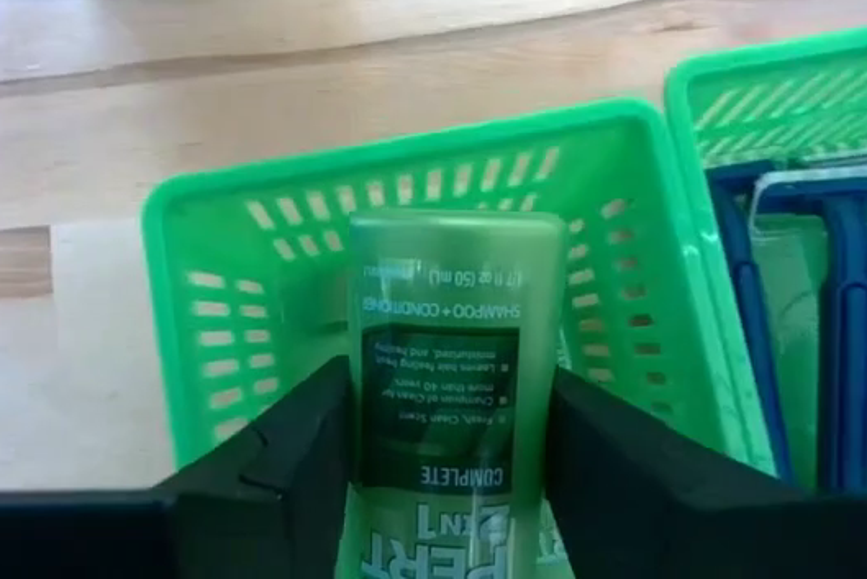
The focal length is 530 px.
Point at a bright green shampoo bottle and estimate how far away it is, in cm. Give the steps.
Pixel: (456, 284)
Endpoints: (356, 394), (549, 394)
Size in pixels = 549 - 356 = 193 px
Physical size ≈ 3.1 cm
Distance from the camera = focal length × physical size / size in pixels = 530 × 3.1 / 193 = 8.5 cm
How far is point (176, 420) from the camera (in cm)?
11.1
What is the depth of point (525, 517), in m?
0.09
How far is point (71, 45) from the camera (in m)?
0.17
